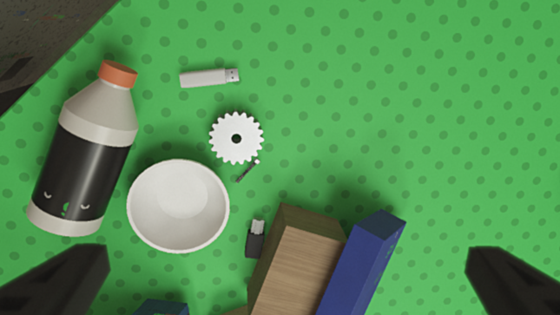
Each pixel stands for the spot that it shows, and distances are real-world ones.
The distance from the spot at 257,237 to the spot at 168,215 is 3.6 inches.
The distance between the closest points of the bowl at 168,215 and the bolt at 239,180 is 0.7 inches.
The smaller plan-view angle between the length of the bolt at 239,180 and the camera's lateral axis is 47°.
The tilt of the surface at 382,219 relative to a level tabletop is 90°.
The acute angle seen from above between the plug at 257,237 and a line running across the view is 80°.
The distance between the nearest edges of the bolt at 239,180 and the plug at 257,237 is 1.6 inches.
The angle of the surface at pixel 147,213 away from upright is 38°.
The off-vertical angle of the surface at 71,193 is 82°.
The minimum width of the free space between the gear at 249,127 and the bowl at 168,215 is 0.5 inches.
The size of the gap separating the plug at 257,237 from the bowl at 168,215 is 1.3 inches.
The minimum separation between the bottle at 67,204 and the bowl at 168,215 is 0.5 inches.
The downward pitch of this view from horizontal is 72°.
